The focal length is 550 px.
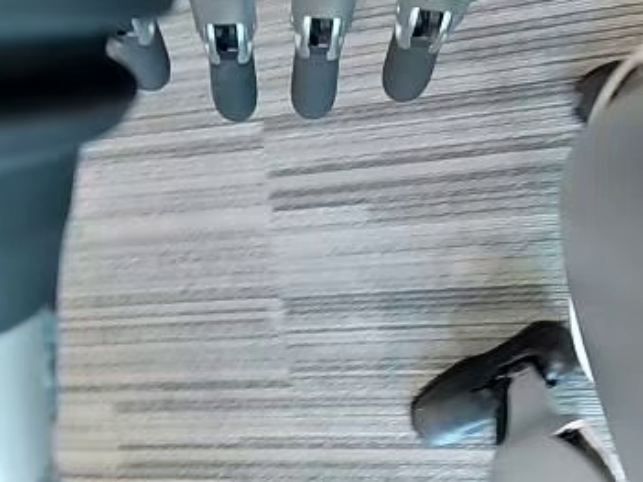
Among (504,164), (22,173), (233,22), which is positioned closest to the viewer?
(22,173)

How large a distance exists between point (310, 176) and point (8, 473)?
1.734 ft

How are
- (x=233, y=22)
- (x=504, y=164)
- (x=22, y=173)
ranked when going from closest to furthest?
(x=22, y=173), (x=233, y=22), (x=504, y=164)

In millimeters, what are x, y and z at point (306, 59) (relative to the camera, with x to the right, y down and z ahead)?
(-4, -52, 159)

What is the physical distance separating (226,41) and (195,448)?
599mm

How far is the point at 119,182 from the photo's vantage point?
0.634 m

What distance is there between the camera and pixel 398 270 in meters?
0.607

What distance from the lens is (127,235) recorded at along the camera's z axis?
639 millimetres

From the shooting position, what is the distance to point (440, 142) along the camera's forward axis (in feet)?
1.926

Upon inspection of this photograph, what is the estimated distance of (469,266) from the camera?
599 mm

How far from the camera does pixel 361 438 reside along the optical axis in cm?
61.9

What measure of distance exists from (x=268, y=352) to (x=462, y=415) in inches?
8.51

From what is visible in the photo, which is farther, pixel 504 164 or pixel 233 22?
pixel 504 164

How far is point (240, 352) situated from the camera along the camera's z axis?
62.8 centimetres

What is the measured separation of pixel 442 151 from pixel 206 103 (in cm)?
26.2

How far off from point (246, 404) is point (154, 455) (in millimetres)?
137

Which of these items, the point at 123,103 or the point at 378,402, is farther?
the point at 378,402

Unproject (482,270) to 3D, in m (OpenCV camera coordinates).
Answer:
(0.168, 0.031, 0.597)

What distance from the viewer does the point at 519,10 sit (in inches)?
22.40

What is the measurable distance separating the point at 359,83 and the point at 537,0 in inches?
7.37

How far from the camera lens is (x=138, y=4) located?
0.059 m

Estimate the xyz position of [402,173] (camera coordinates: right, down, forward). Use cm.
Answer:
(8.4, -7.2, 59.4)

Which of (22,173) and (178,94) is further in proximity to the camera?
(178,94)
